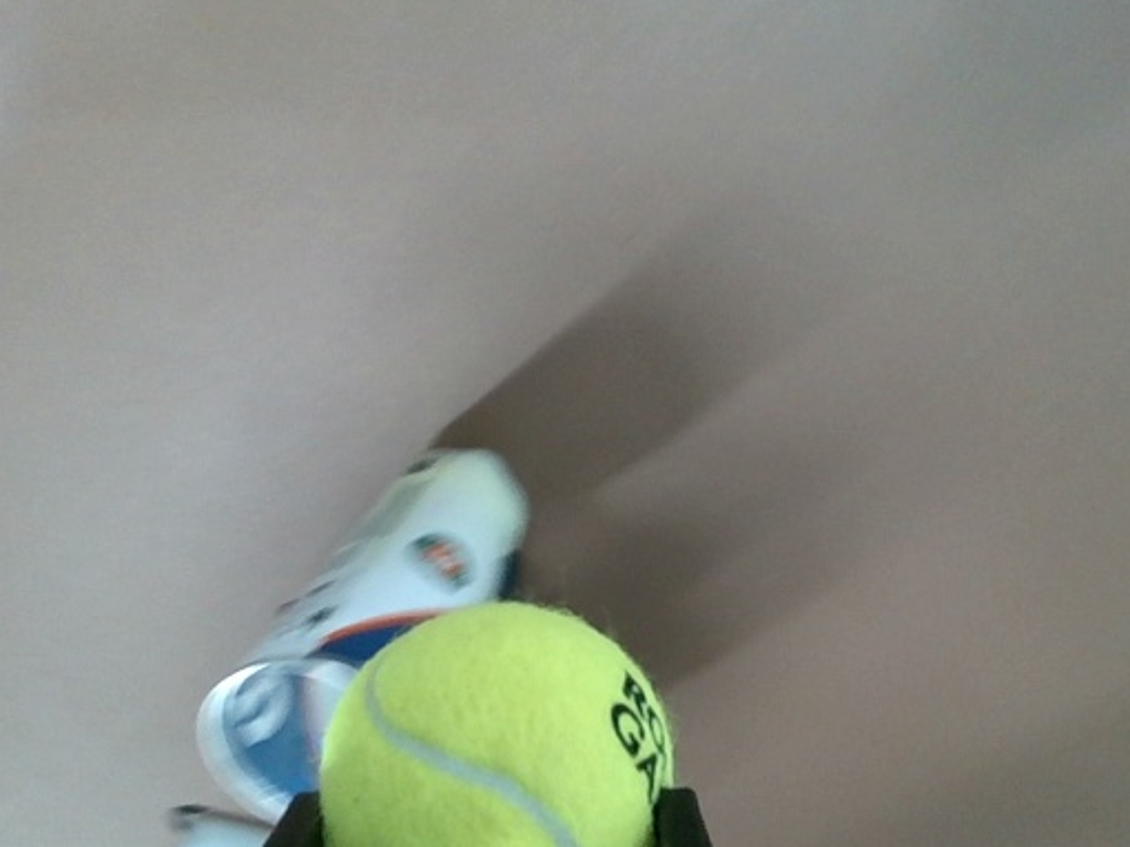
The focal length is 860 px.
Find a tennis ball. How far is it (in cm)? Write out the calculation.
Position in the image: (497, 752)
Edges: (322, 773), (650, 830)
Span in pixels = √((650 − 322)² + (830 − 773)²) = 333 px
Real span ≈ 5.2 cm
Depth = focal length × real span / span in pixels = 860 × 5.2 / 333 = 13.4 cm
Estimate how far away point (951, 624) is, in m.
0.487
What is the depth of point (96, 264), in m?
0.438
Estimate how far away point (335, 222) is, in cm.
41.8
